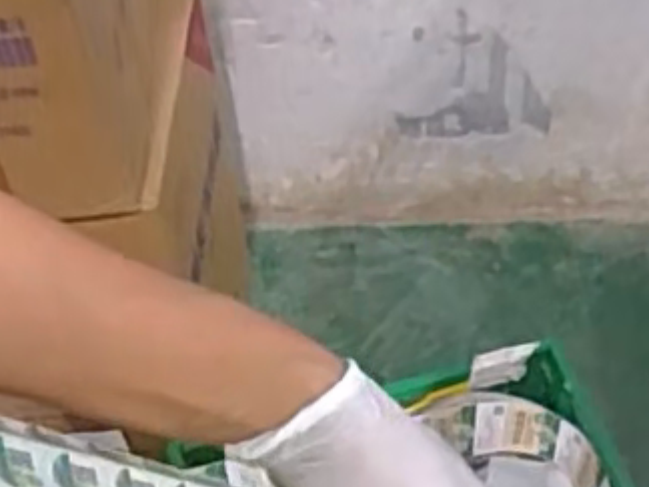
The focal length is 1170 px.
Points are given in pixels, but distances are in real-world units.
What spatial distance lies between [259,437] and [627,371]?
1.112 m

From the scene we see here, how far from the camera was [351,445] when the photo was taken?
0.394 m

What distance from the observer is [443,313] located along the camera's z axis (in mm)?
1526

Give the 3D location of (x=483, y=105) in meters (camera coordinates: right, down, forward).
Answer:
(0.203, -0.175, 1.485)

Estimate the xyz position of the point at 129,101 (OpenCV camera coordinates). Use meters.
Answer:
(-0.162, -0.118, 1.021)

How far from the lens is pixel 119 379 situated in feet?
1.305

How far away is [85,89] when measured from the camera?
93.7 centimetres

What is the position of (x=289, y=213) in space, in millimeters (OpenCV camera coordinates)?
(-47, -40, 1631)

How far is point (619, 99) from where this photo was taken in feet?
4.866

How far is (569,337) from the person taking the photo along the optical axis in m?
1.490

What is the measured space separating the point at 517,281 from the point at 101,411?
1216mm

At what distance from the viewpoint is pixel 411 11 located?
1368 mm

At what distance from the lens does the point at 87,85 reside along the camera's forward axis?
938mm

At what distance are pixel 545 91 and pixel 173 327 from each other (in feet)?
3.744

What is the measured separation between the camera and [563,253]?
5.279ft
